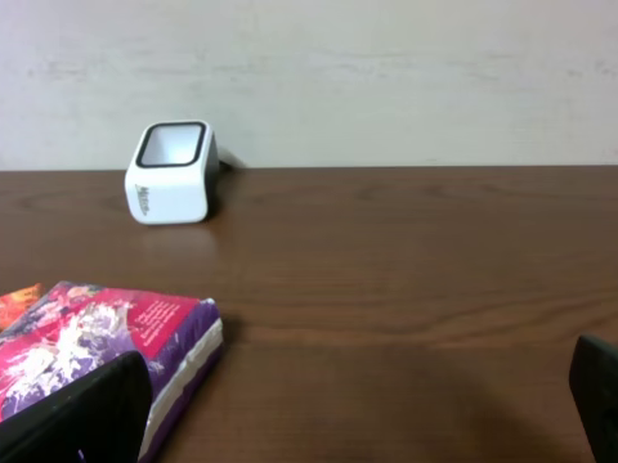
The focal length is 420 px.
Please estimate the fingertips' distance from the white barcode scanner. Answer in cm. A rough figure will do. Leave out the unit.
44
